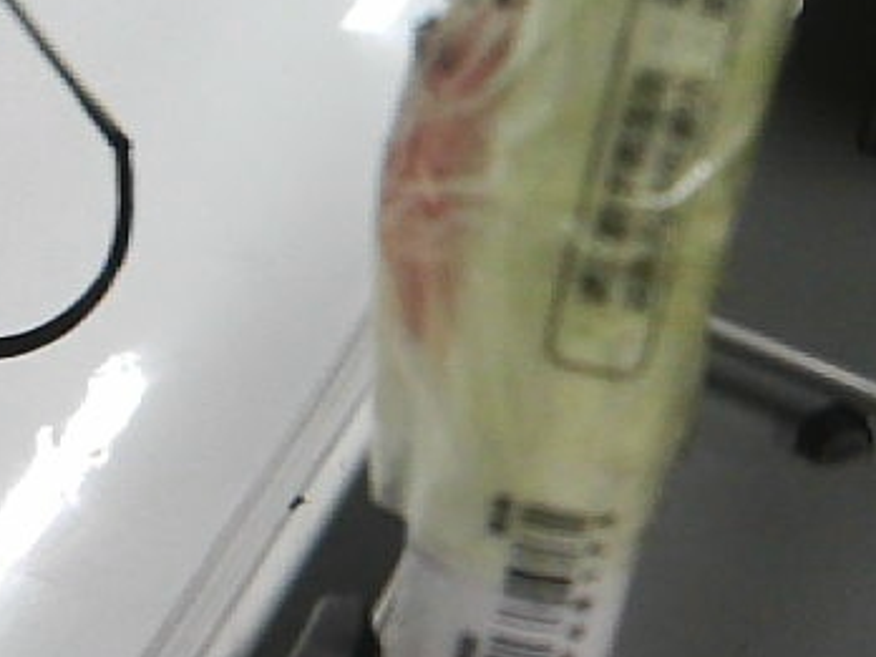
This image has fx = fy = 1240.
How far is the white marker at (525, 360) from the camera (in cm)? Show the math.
Actual size ≈ 2.0 cm
Edges: (382, 321), (689, 406)
Apparent size = √((689 - 382)² + (406 - 321)²) = 319 px
Depth = focal length × actual size / apparent size = 1240 × 2.0 / 319 = 7.8 cm
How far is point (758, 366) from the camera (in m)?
1.356
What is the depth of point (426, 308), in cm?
7.6
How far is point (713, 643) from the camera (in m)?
1.192
